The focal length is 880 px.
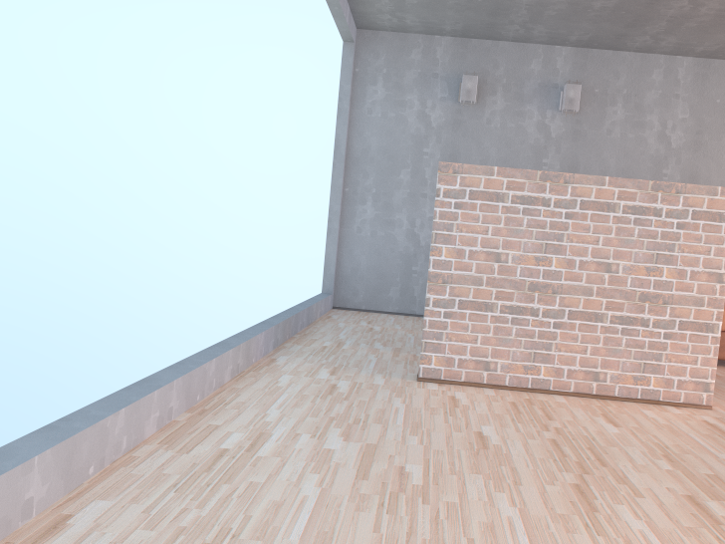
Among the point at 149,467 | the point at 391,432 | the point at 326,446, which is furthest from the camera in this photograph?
the point at 391,432

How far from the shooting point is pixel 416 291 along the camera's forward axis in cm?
789

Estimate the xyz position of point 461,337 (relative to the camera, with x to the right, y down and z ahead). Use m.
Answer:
(0.48, 0.31, 4.23)

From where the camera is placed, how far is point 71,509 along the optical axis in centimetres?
200

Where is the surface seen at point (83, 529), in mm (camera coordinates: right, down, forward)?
(-593, 547, 1875)

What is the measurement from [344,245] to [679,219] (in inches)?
163

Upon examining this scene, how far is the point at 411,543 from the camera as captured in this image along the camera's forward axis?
6.40ft

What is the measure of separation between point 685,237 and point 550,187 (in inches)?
26.8

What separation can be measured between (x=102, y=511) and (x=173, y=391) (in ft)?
3.18

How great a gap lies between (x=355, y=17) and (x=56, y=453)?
237 inches

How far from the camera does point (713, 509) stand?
2.42 meters

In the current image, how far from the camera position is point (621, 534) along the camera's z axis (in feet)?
7.01

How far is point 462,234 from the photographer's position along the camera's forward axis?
421cm

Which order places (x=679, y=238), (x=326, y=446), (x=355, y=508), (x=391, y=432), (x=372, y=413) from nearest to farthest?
(x=355, y=508), (x=326, y=446), (x=391, y=432), (x=372, y=413), (x=679, y=238)

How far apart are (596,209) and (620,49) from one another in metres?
3.99

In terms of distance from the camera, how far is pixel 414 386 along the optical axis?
4.10 m

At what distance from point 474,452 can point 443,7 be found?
4782 millimetres

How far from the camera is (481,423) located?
11.0 feet

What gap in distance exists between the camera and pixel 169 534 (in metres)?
1.89

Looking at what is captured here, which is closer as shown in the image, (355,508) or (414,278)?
(355,508)

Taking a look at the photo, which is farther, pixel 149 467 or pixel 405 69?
pixel 405 69

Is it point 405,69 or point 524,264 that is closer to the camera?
point 524,264

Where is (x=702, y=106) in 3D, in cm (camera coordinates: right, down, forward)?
(296, -144, 765)
